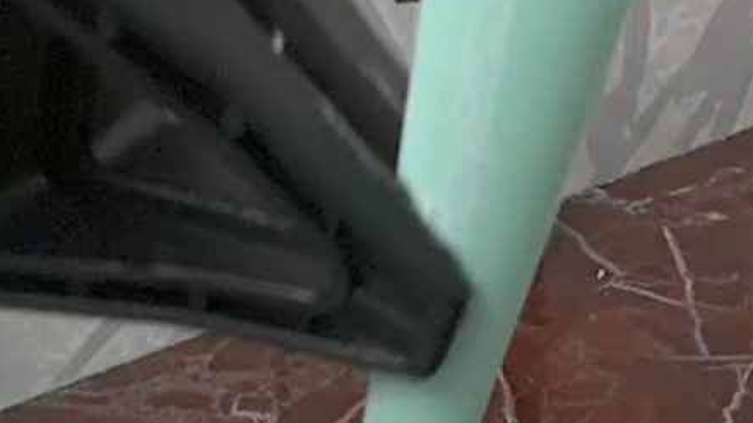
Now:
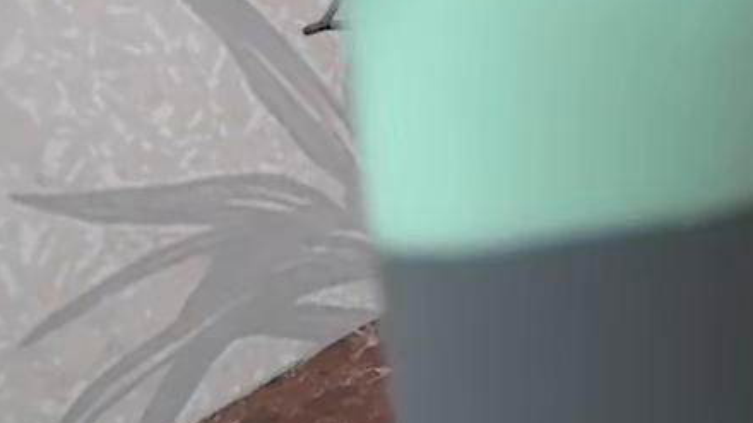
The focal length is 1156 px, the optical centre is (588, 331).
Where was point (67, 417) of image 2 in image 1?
hidden
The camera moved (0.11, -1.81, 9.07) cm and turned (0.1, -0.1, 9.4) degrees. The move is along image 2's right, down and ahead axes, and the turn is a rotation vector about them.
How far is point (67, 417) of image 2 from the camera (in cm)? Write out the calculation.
Match in image 1: hidden, so can't triangulate
Depth ≈ 62.9 cm
